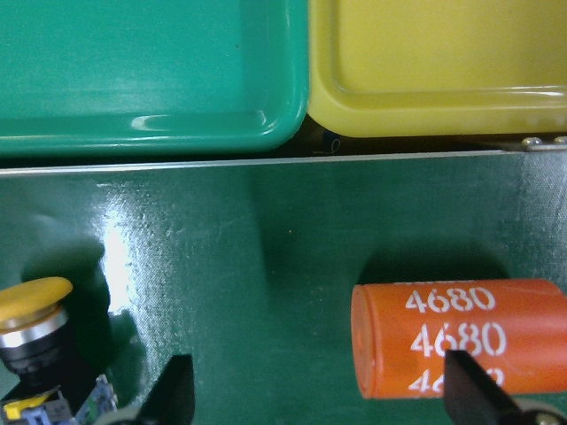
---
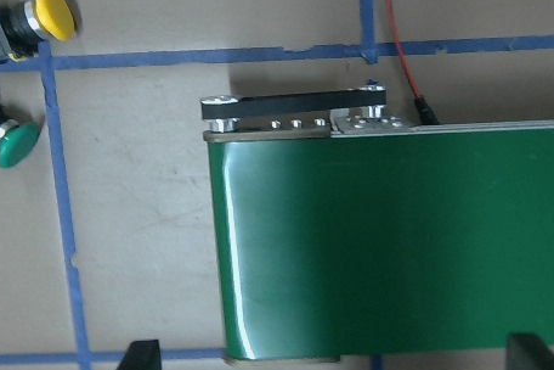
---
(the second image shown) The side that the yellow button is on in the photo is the left.
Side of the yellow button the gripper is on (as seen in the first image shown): right
